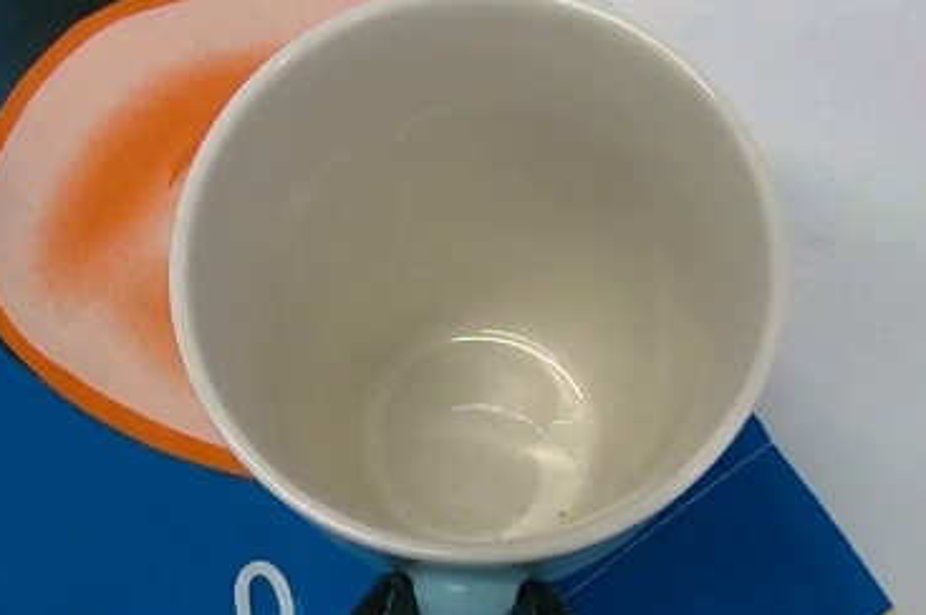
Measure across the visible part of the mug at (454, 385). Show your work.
Actual span ≈ 7.1 cm
Opposite edges: (176, 221), (662, 509)
Span in the image = √((662 - 176)² + (509 - 221)²) = 565 px
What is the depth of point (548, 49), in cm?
13.9
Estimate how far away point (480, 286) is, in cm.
17.8
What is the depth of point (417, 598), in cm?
13.1
